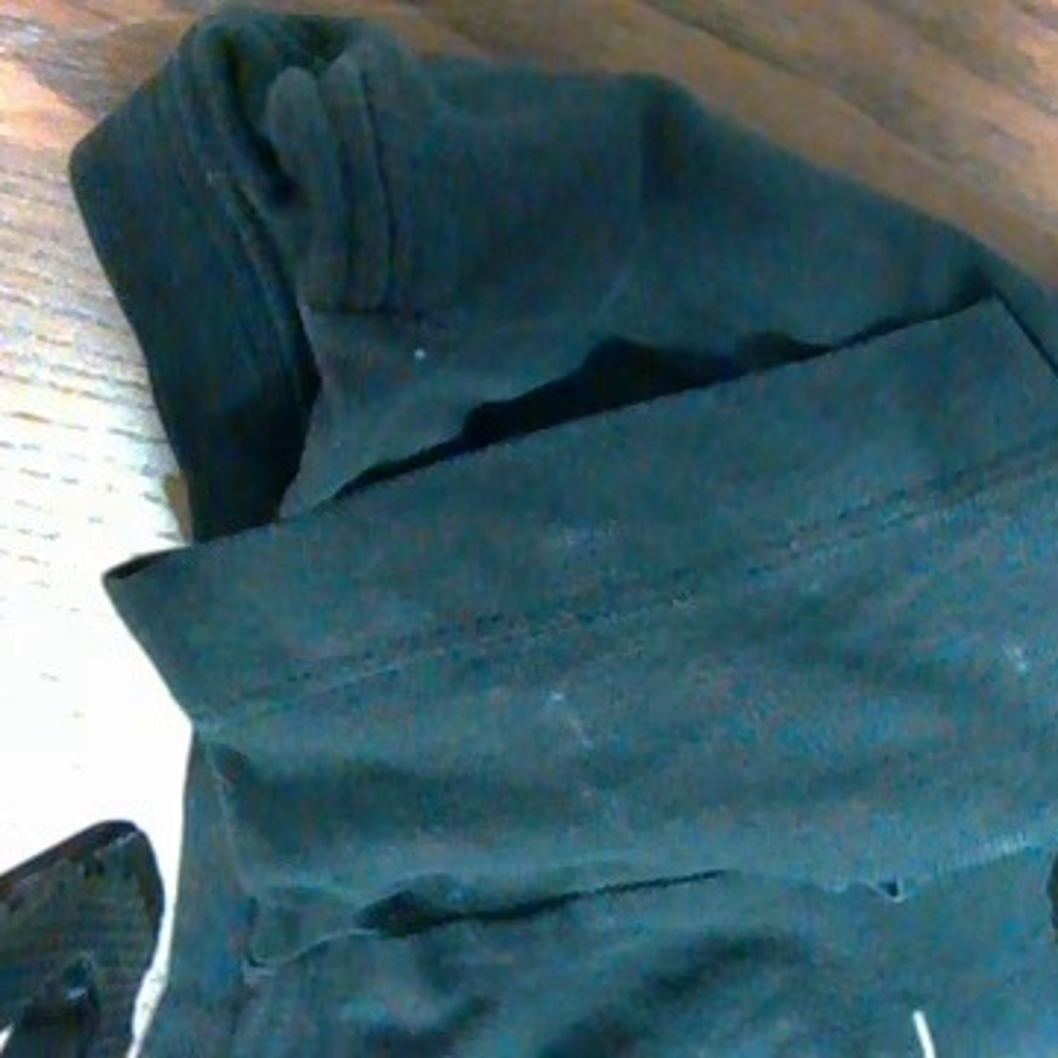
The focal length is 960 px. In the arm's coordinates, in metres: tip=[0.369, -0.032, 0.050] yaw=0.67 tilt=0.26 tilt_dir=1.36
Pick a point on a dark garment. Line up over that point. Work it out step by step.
Dark garment: pixel (774, 556)
Spot straight below the gripper: (545, 690)
Error right in the picture ≈ 0.034 m
Error up in the picture ≈ 0.017 m
Picture right, in the arm's axes = (cos(yaw), sin(yaw)) = (cos(0.67), sin(0.67)) = (0.784, 0.621)
Picture up, in the arm's axes = (-sin(yaw), cos(yaw)) = (-0.621, 0.784)
Move = error right × picture right + error up × picture up = 0.034 × (0.784, 0.621) + 0.017 × (-0.621, 0.784) = (0.016, 0.034) m
Goal = tip + move = (0.369, -0.032) + (0.016, 0.034) = (0.385, 0.002) m
Distance to move = √(0.016² + 0.034²) = 0.038 m
Already lined up (within 0.02 m)? 0.038 ≥ 0.02, so no
